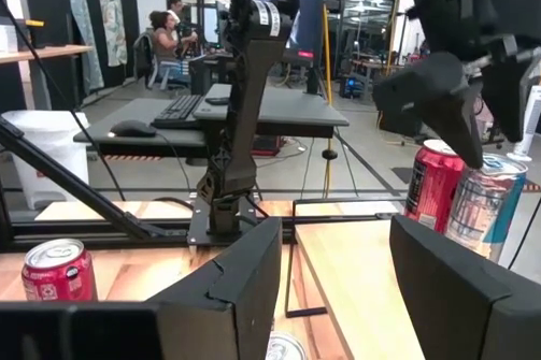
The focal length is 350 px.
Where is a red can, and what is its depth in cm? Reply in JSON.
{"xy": [57, 274], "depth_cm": 36.7}
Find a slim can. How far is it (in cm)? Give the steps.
Position in the image: (489, 186)
Edges: (455, 194), (513, 213)
Size in pixels = sqrt((513 - 455)^2 + (213 - 194)^2) = 61 px
True size ≈ 5.3 cm
Depth = focal length * true size / size in pixels = 350 * 5.3 / 61 = 30.4 cm
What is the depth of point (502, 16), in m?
0.255
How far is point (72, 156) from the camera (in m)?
2.107
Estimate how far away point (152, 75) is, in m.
4.733
